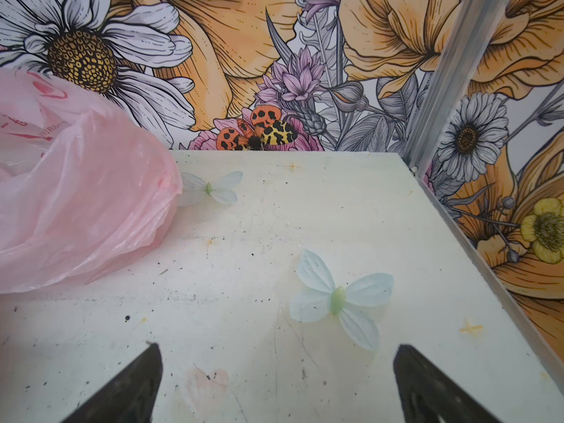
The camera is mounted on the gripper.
what is distance of the spot at column 282, row 192 to the camera
In mm, please. The distance from the camera to the spot at column 282, row 192 comes out to 362 mm.
How far into the scene is the spot at column 348, row 153, counting from the camera? In mm, please. The spot at column 348, row 153 is at a depth of 450 mm.
What's the depth to the spot at column 312, row 93? In mm, please. The z-distance from the camera to the spot at column 312, row 93 is 413 mm.
How far away does the spot at column 72, row 134 sit from the point where this was shot? In mm, please. Measured from the camera, the spot at column 72, row 134 is 164 mm away.
Tell me how far it is between the spot at column 76, row 92 and the spot at column 352, row 38. In mm, please. The spot at column 76, row 92 and the spot at column 352, row 38 sit about 357 mm from each other.
What's nearer the camera in this picture, the spot at column 442, row 384 or the spot at column 352, row 38? Looking at the spot at column 442, row 384 and the spot at column 352, row 38, what sits nearer the lens is the spot at column 442, row 384.
In this picture, how far from the camera is the spot at column 76, row 92? In mm, please. The spot at column 76, row 92 sits 208 mm from the camera.
What is the Euclidean distance between the spot at column 282, row 192 and the spot at column 312, row 93? In mm, please. The segment joining the spot at column 282, row 192 and the spot at column 312, row 93 has a length of 178 mm.
